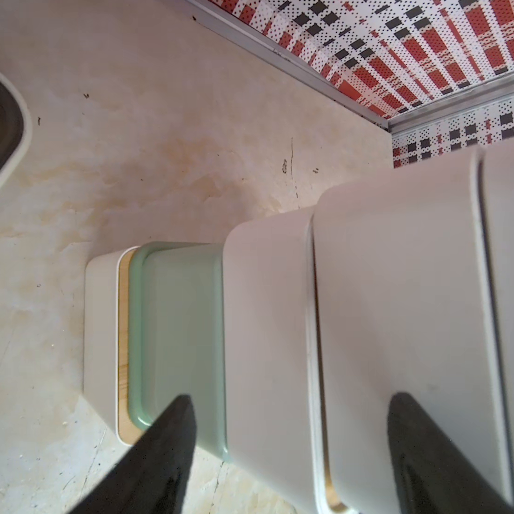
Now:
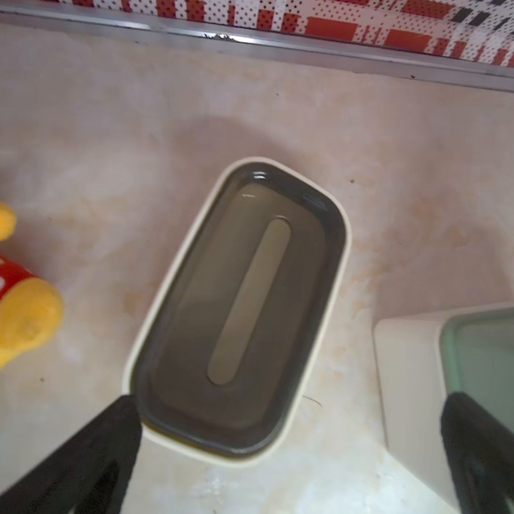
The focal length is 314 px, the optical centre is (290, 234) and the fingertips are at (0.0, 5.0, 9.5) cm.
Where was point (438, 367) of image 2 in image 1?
[118, 294]
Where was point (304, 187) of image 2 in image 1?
out of view
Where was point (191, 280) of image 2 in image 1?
out of view
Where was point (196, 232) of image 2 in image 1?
out of view
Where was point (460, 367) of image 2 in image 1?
[144, 292]
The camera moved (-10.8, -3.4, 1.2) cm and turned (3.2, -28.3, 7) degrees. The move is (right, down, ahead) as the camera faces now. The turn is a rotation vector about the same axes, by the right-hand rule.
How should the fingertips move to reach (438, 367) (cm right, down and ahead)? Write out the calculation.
In image 1: (118, 294)
Lens distortion: small
Corrected for the turn = (118, 294) rotated by (-3.2, 28.3, -7) degrees = (295, 314)
Disparity in x = 295 − 438 = -143 px
Pixels from centre = 295 − 290 = 5 px
Depth = (focal length × move right − pixels from centre × move ahead) ÷ disparity = (314 × (-10.8) − 5 × 1.2) ÷ (-143) = (-3391.2 − 6) ÷ (-143) = -3397.2 ÷ (-143) = 23.8 cm
Right of the camera ≈ 11.2 cm
Down from the camera ≈ 9.4 cm
From the fingertips = (right, down, depth) − fingertips = (11.2, 9.4, 23.8) − (0.0, 5.0, 9.5) = (11.2, 4.4, 14.3) cm
Between the fingers? no
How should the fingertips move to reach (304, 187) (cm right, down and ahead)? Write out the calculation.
In image 1: out of view, so can't triangulate
Depth ≈ 25.3 cm
Right of the camera ≈ 1.1 cm
Down from the camera ≈ -3.6 cm
From the fingertips = (right, down, depth) − fingertips = (1.1, -3.6, 25.3) − (0.0, 5.0, 9.5) = (1.1, -8.6, 15.8) cm
Between the fingers? no
